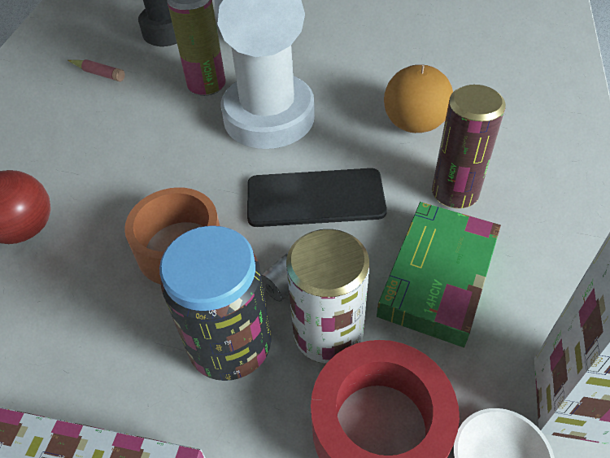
Query: Which of the surface at (x=15, y=214) and the can at (x=197, y=38) is at the greater distance from the camera?
A. the surface at (x=15, y=214)
B. the can at (x=197, y=38)
Result: B.
Query: Let me know whether the jar at (x=217, y=301) is farther from the camera than 100 centimetres.
A. No
B. Yes
Result: A.
Query: Distance of the marker at (x=99, y=69) relative to the box at (x=439, y=273)?
A. 183 centimetres
B. 55 centimetres
C. 100 centimetres
Result: B.
Query: Depth estimate for the marker at (x=99, y=69), please.
A. 17 centimetres
B. 174 centimetres
C. 81 centimetres
D. 37 centimetres
Result: C.
